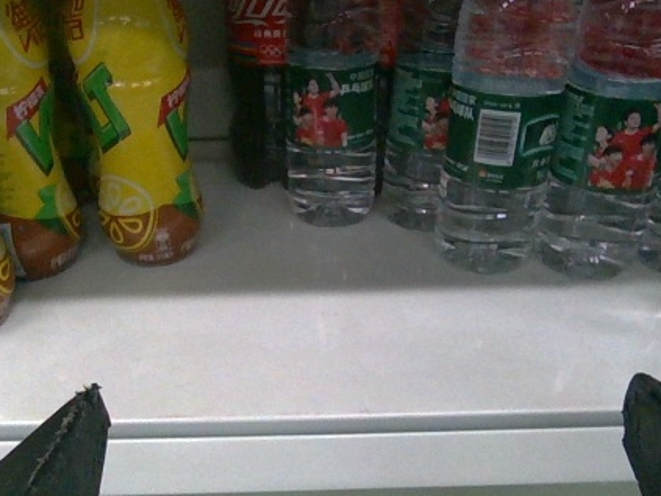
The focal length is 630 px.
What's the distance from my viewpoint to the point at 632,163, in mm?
359

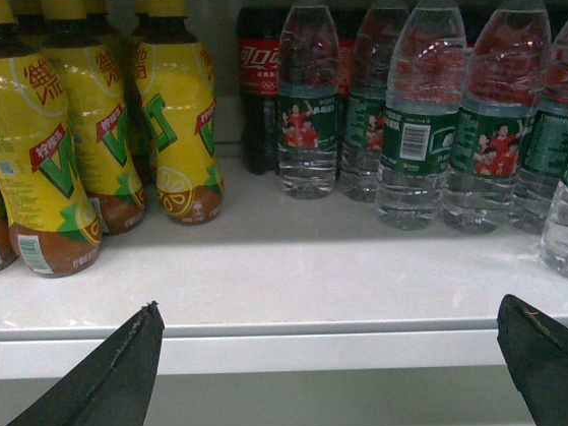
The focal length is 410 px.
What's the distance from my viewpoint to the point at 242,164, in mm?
552

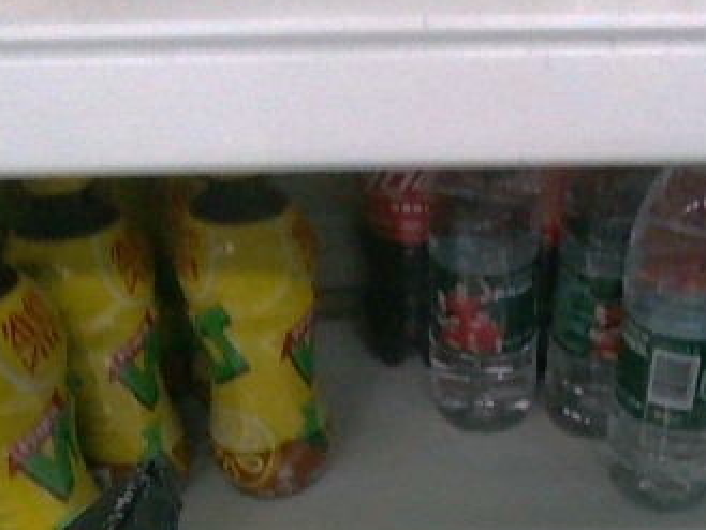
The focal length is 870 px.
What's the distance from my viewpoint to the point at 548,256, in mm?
488

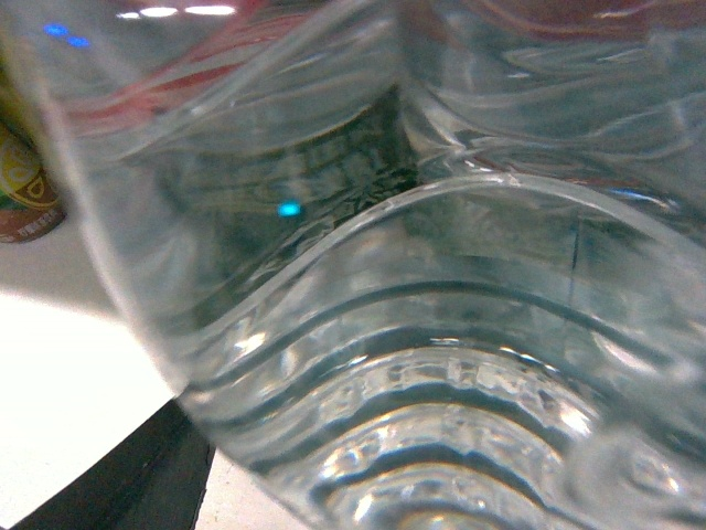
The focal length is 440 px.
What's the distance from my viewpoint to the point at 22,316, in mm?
269

